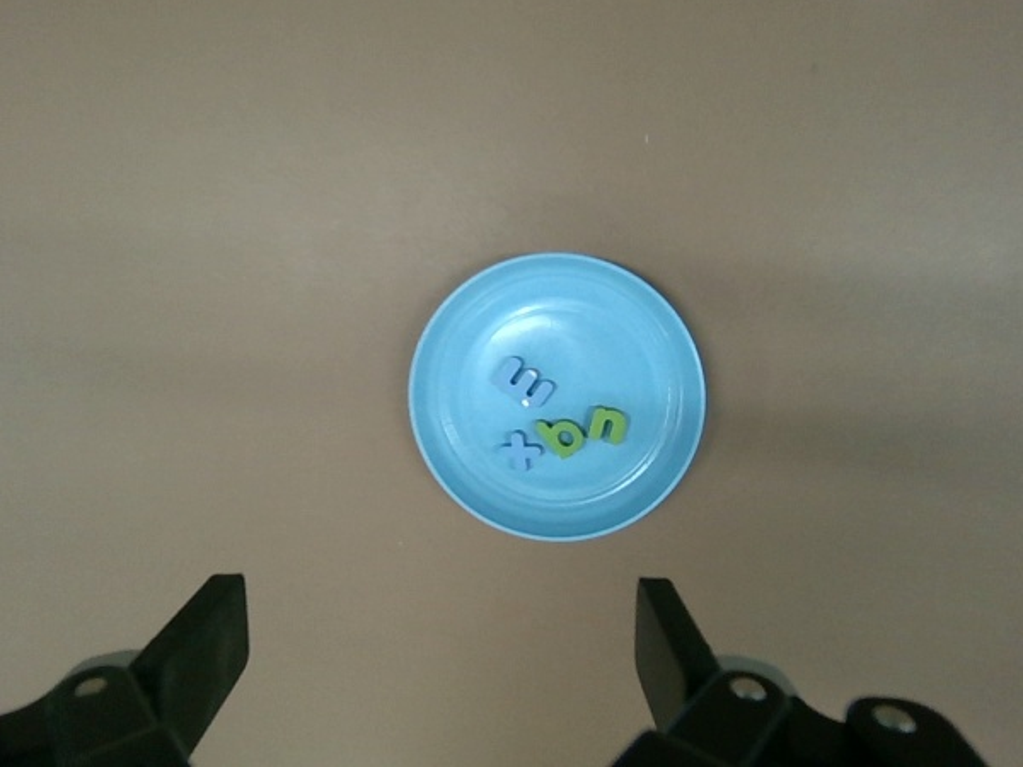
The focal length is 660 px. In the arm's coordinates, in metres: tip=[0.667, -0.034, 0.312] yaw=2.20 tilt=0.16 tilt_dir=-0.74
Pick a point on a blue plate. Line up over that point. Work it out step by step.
Blue plate: at (558, 379)
Where the gripper would land: (537, 401)
Error right in the picture ≈ 0.014 m
Error up in the picture ≈ 0.014 m
Picture right, in the arm's axes = (cos(yaw), sin(yaw)) = (cos(2.20), sin(2.20)) = (-0.589, 0.808)
Picture up, in the arm's axes = (-sin(yaw), cos(yaw)) = (-0.808, -0.589)
Move = error right * picture right + error up * picture up = 0.014 * (-0.589, 0.808) + 0.014 * (-0.808, -0.589) = (-0.020, 0.003) m
Target = tip + move = (0.667, -0.034) + (-0.020, 0.003) = (0.647, -0.031) m
Length of the move = sqrt((-0.020)^2 + 0.003^2) = 0.02022 m
Lined up to begin with (within 0.02 m)? 0.02022 >= 0.02, so no
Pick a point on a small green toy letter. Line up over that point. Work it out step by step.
Small green toy letter: at (551, 433)
Where the gripper would land: (537, 401)
Error right in the picture ≈ 0.009 m
Error up in the picture ≈ -0.023 m
Picture right, in the arm's axes = (cos(yaw), sin(yaw)) = (cos(2.20), sin(2.20)) = (-0.589, 0.808)
Picture up, in the arm's axes = (-sin(yaw), cos(yaw)) = (-0.808, -0.589)
Move = error right * picture right + error up * picture up = 0.009 * (-0.589, 0.808) + (-0.023) * (-0.808, -0.589) = (0.013, 0.021) m
Target = tip + move = (0.667, -0.034) + (0.013, 0.021) = (0.680, -0.013) m
Length of the move = sqrt(0.013^2 + 0.021^2) = 0.025 m
Lined up to begin with (within 0.02 m)? 0.025 >= 0.02, so no
